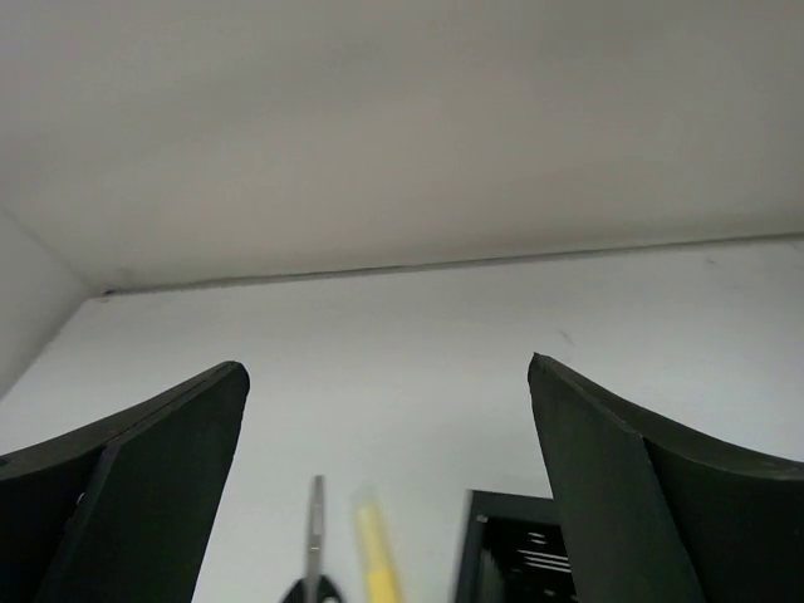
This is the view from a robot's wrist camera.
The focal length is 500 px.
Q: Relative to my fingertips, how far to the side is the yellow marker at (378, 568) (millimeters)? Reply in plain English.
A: The TCP must translate sideways to align with the yellow marker at (378, 568), by 16 mm to the left.
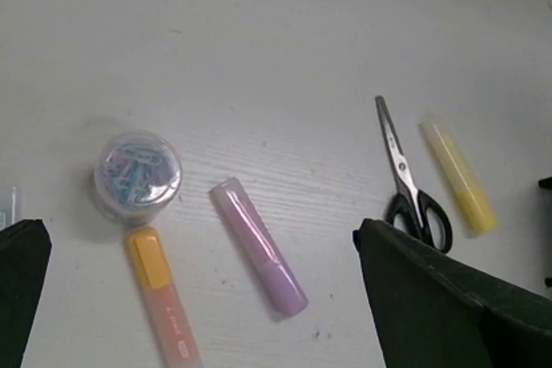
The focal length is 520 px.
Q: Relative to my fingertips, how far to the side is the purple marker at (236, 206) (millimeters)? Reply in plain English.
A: The TCP must translate sideways to align with the purple marker at (236, 206), by 17 mm to the right.
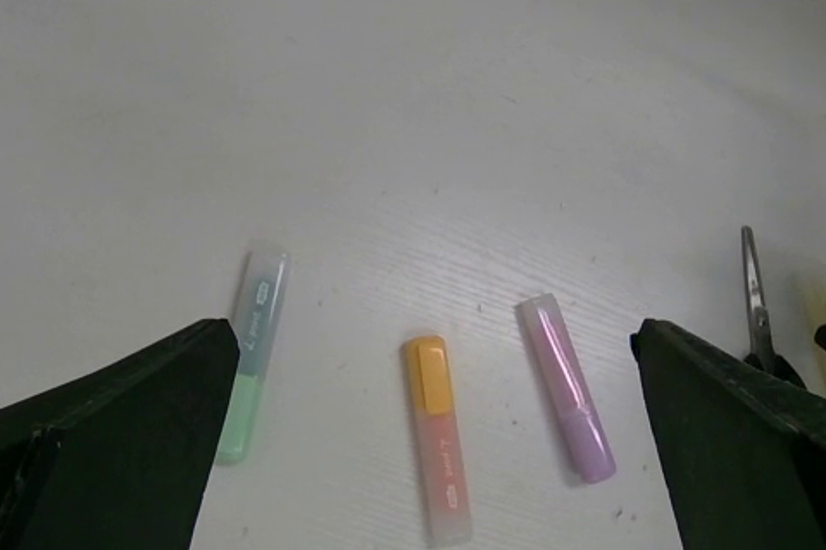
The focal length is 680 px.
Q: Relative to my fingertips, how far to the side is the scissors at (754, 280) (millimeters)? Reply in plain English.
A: The TCP must translate sideways to align with the scissors at (754, 280), by 219 mm to the right.
